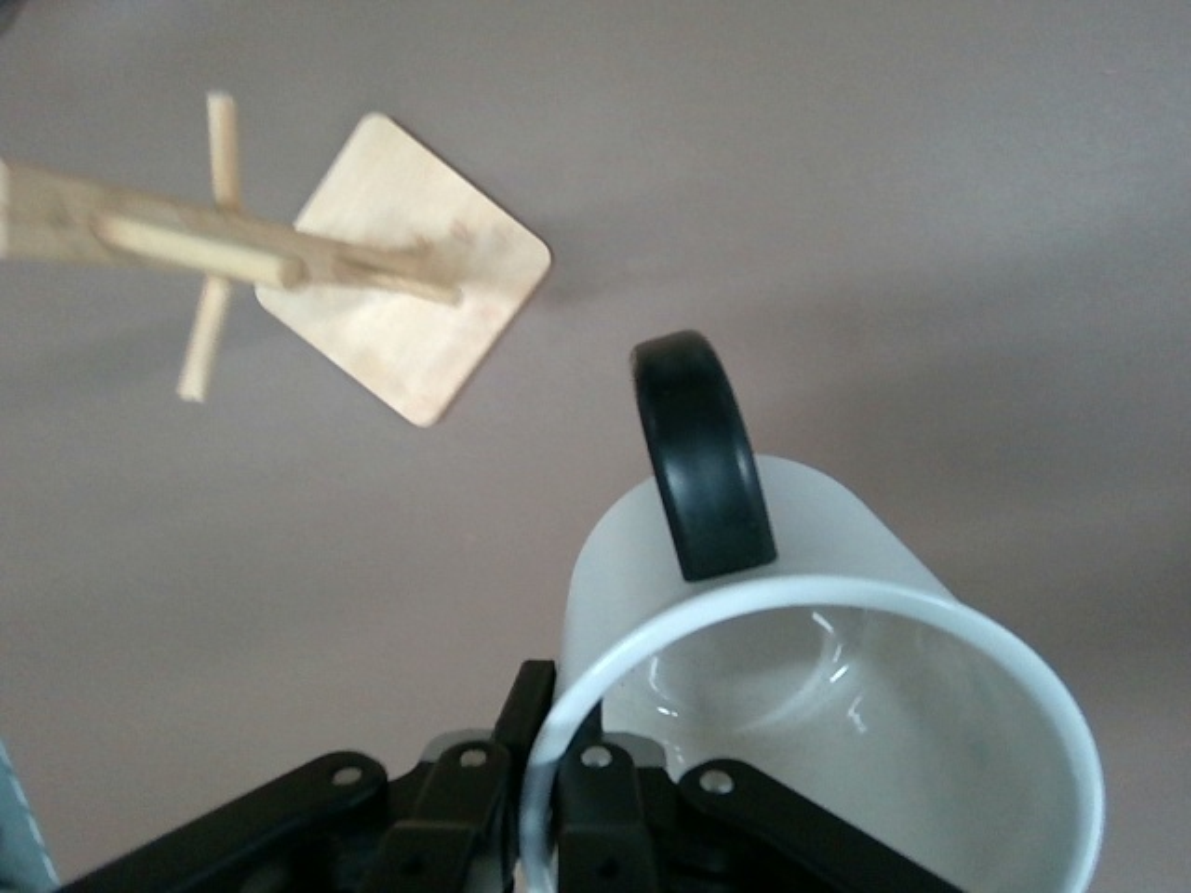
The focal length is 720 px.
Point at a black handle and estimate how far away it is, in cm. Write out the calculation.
Position in the image: (696, 438)
Opposite edges: (671, 336), (730, 572)
Span in pixels = √((730 - 671)² + (572 - 336)²) = 243 px
Actual span ≈ 4.2 cm
Depth = focal length · actual span / span in pixels = 720 · 4.2 / 243 = 12.4 cm
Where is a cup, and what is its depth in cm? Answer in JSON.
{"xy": [896, 683], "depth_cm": 18.0}
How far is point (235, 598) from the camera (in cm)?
57.6
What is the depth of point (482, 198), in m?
0.495
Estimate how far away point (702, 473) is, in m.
0.115
